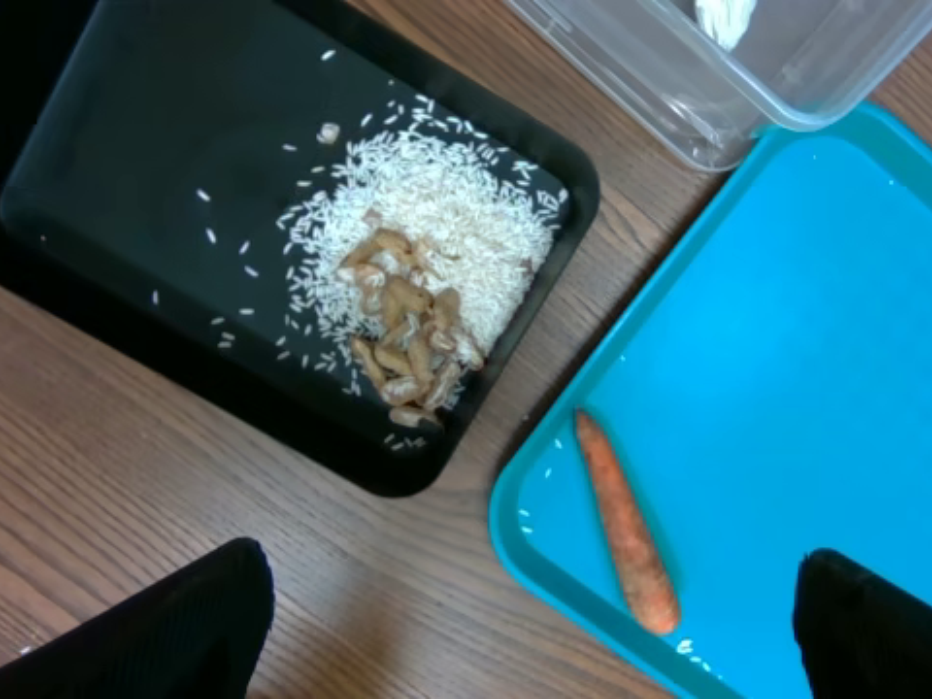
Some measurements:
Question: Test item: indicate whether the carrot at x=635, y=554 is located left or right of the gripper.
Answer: right

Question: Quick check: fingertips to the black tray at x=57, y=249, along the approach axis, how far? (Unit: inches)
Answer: approximately 9.2 inches

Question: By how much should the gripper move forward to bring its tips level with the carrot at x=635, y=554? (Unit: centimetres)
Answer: approximately 17.2 centimetres

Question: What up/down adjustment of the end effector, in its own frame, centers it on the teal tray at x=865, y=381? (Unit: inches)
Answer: down by 3.6 inches

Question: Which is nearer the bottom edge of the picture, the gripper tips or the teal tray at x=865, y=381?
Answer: the gripper tips

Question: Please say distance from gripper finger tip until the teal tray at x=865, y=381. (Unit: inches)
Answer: approximately 11.9 inches

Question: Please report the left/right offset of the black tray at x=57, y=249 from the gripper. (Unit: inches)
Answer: left by 9.5 inches

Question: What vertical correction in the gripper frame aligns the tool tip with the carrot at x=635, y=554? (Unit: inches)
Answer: down by 6.4 inches

